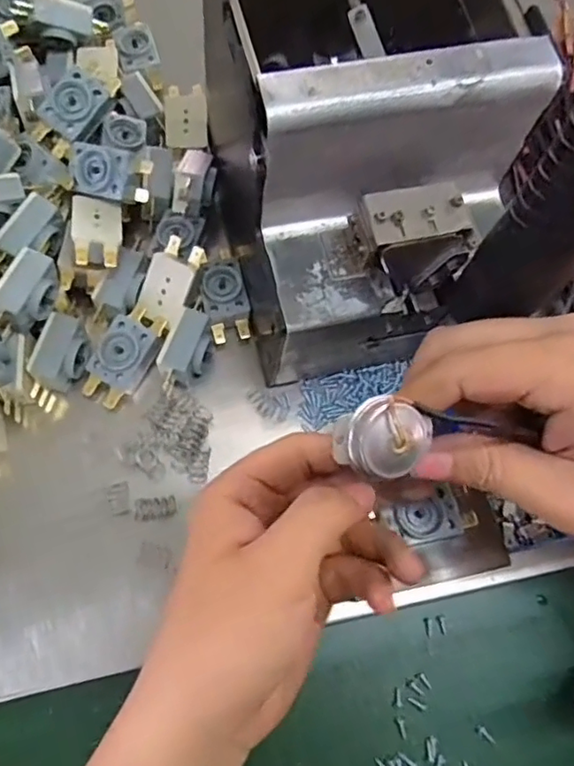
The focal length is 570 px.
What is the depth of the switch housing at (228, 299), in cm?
33.4
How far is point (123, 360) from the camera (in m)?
0.31
